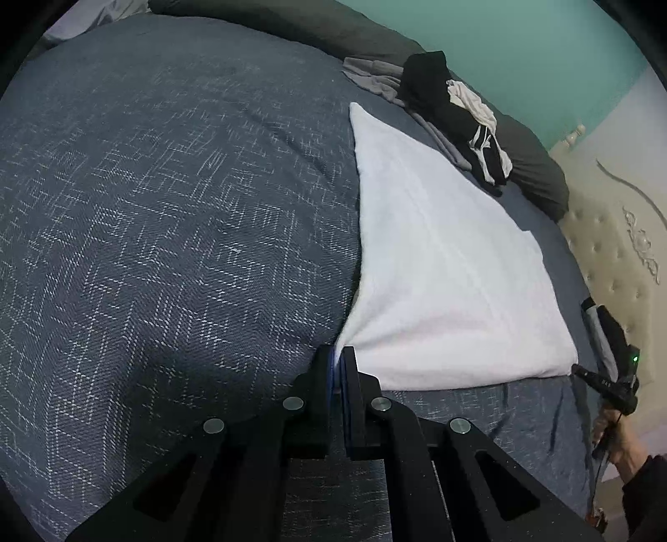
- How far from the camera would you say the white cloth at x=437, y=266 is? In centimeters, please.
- ~18.9 cm
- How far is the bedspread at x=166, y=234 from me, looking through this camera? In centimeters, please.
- ~10.2 cm
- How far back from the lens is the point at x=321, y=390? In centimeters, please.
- ~8.5 cm
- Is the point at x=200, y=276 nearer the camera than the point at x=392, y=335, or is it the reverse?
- The point at x=200, y=276
